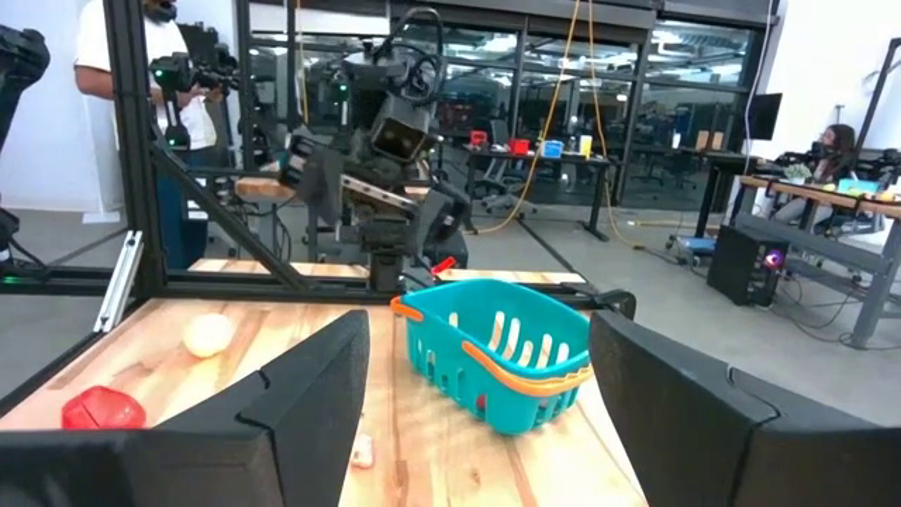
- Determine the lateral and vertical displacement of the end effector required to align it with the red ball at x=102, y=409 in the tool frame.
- Move the gripper 30.8 centimeters left and 20.4 centimeters down.
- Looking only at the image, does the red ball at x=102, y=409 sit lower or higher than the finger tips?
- The red ball at x=102, y=409 is lower in the image.
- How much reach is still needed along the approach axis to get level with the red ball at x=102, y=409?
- 21.5 centimeters from the fingertips.
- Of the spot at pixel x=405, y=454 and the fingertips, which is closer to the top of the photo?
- The fingertips are nearer the top of the photo than the spot at pixel x=405, y=454.
